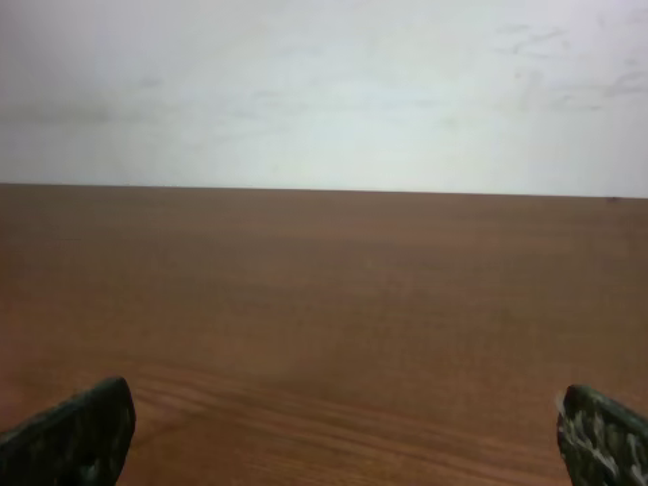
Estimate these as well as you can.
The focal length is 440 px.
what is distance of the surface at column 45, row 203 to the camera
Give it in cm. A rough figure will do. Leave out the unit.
78
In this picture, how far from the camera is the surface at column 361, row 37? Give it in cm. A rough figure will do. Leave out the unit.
55
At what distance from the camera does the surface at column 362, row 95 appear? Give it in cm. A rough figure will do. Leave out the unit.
58
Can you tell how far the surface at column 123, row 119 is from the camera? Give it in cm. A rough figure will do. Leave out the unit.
74
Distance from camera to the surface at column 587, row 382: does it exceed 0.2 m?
Yes.
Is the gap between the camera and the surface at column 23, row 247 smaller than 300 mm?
No.
